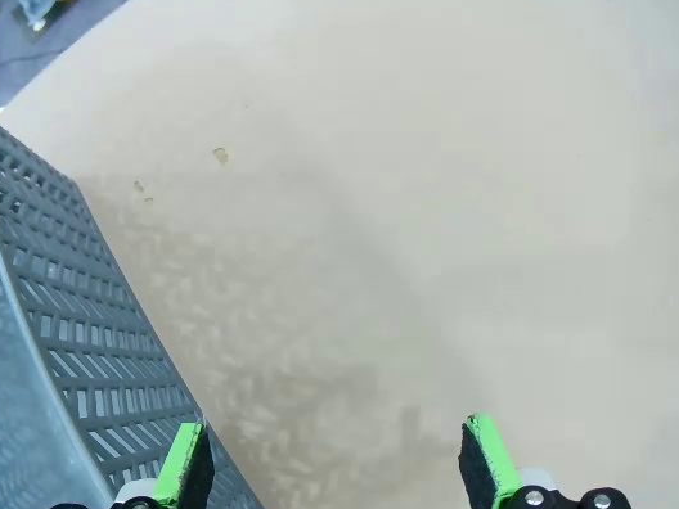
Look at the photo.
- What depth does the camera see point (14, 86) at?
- About 1.421 metres from the camera.
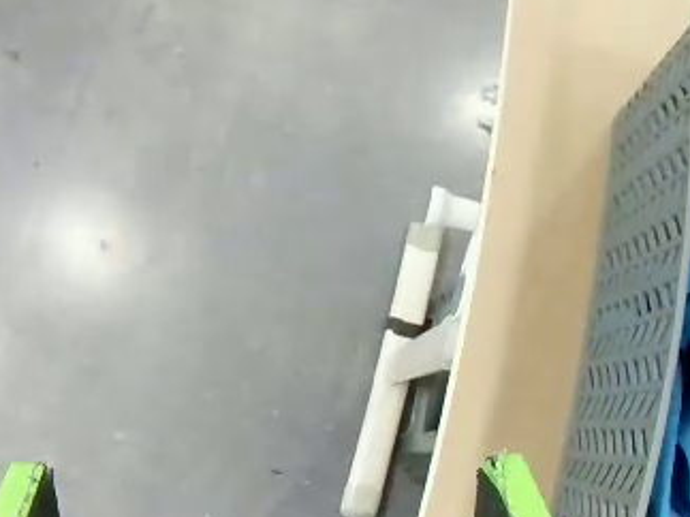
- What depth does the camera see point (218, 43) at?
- About 1.377 metres from the camera.
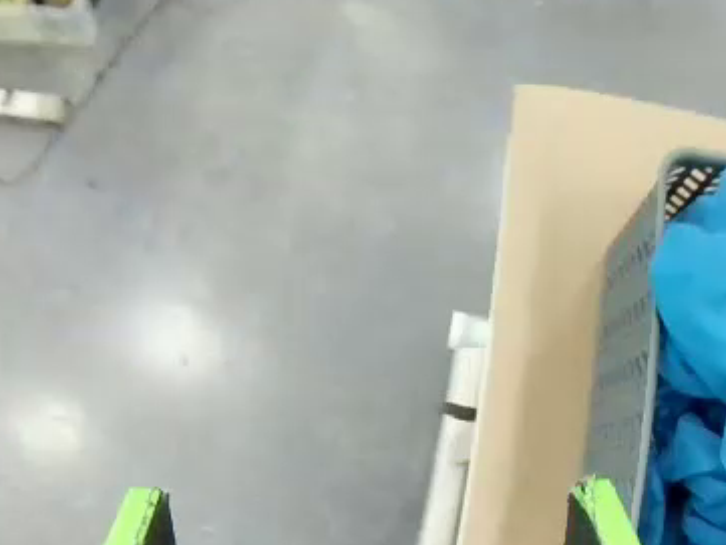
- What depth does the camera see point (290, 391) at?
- About 1.340 metres from the camera.
